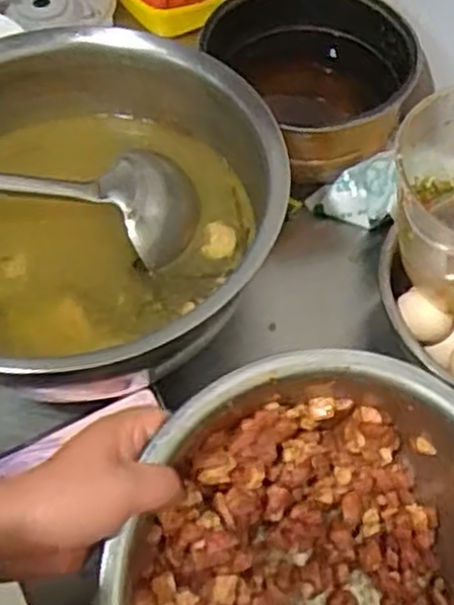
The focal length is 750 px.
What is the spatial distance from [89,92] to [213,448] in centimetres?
33.9

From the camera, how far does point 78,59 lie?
2.098 feet

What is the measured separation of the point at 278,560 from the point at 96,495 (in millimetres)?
180

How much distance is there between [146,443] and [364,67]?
47.7 centimetres

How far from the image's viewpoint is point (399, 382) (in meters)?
0.50

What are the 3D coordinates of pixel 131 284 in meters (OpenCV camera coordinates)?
(-0.074, -0.016, 0.598)

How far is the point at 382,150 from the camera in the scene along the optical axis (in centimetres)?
68.9

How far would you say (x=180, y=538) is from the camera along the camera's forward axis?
1.678 feet

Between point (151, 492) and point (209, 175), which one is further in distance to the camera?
point (209, 175)

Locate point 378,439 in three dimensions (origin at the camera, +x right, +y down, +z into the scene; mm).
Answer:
(107, 94, 536)

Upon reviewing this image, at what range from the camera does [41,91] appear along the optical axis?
0.66 meters

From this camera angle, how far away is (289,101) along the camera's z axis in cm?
82.1

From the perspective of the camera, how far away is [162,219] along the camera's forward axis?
0.61m

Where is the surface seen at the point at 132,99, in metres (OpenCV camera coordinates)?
(-0.085, -0.182, 0.664)

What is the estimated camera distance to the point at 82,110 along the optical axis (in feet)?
2.21

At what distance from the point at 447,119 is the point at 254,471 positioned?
0.31 m

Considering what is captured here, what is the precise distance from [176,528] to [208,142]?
332mm

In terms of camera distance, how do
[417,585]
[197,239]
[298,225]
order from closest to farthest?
1. [417,585]
2. [197,239]
3. [298,225]

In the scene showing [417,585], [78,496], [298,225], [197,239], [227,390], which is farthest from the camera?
[298,225]

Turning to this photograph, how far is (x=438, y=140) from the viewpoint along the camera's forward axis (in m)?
0.59

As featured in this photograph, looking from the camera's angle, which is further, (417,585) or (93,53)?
(93,53)

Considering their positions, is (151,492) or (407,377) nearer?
(151,492)

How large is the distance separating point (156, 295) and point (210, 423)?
0.14 metres
